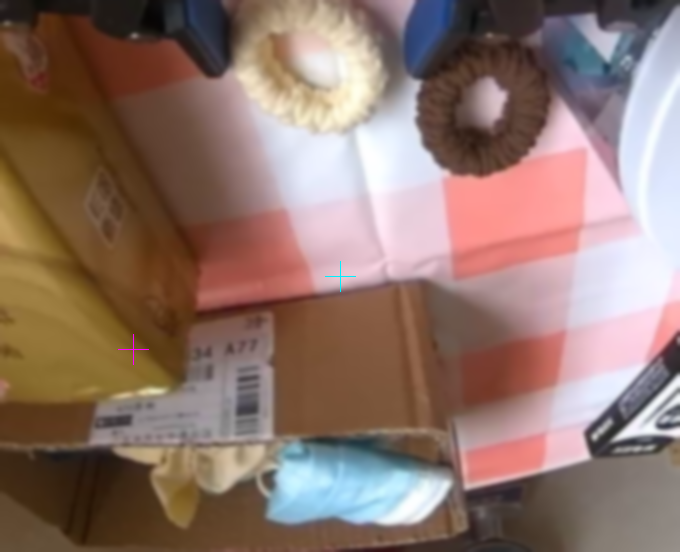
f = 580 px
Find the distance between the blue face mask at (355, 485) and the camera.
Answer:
18.6 cm
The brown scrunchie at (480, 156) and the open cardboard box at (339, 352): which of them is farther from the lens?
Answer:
the open cardboard box
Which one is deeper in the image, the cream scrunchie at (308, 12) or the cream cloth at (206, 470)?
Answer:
the cream cloth
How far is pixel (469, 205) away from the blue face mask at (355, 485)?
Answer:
10.7 cm
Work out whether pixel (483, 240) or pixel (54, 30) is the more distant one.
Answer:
pixel (483, 240)
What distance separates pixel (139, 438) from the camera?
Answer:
20.4 cm
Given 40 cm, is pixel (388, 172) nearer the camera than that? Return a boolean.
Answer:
true
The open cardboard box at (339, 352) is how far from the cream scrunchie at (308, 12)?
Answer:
12.1 cm
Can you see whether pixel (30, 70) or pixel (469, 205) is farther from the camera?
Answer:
pixel (469, 205)
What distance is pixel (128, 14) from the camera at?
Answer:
8.6 cm
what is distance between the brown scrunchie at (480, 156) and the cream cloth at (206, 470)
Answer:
20.1 cm
